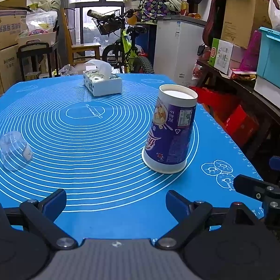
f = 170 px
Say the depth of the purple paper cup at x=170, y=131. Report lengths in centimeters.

Roughly 22.8 centimeters.

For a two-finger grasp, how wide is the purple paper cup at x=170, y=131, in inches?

Approximately 2.4 inches.

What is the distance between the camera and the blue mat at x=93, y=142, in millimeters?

Depth: 325 millimeters.

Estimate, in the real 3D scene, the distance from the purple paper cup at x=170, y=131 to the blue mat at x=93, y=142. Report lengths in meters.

Approximately 0.153 meters.

